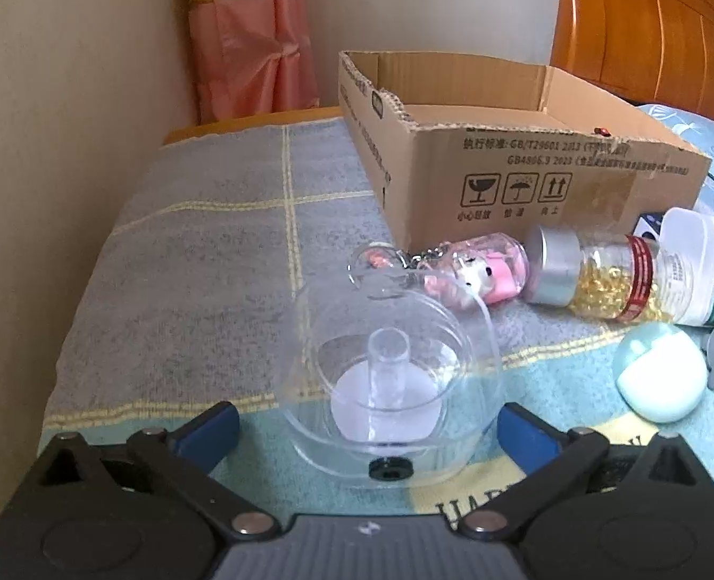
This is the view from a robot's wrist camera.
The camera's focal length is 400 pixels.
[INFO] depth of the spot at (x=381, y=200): 23 cm.
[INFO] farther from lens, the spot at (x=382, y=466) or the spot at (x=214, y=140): The spot at (x=214, y=140).
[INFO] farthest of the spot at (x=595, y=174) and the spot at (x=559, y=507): The spot at (x=595, y=174).
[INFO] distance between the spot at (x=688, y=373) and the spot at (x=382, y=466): 14 cm.
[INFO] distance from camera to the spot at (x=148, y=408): 14 cm.
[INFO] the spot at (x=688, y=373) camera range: 13 cm.
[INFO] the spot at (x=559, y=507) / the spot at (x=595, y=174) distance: 20 cm.
